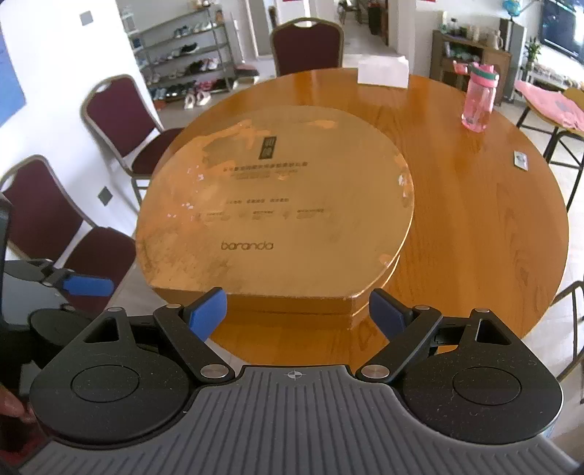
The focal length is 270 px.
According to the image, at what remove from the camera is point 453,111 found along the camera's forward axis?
602 millimetres

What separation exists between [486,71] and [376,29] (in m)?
4.489

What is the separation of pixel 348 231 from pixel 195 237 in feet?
0.559

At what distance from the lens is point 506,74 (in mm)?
1700

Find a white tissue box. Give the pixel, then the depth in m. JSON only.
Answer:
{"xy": [383, 71], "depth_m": 0.685}

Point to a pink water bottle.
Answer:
[479, 99]

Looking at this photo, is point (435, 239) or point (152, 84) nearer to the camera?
point (435, 239)

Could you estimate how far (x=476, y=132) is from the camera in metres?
0.535

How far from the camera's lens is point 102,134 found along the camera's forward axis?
110.1 centimetres

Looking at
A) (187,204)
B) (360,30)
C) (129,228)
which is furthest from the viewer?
(360,30)

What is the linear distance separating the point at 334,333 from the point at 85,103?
1.546 meters

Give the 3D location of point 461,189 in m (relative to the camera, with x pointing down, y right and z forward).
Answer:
(-0.079, 0.293, 0.425)

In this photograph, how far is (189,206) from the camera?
12.84 inches

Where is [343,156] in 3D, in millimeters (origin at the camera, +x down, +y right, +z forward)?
(-97, 57, 334)

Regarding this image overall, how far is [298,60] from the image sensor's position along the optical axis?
123.5 cm

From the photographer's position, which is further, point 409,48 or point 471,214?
point 409,48

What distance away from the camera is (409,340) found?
0.230 ft

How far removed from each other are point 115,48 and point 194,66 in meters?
1.698

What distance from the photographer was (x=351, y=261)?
252mm
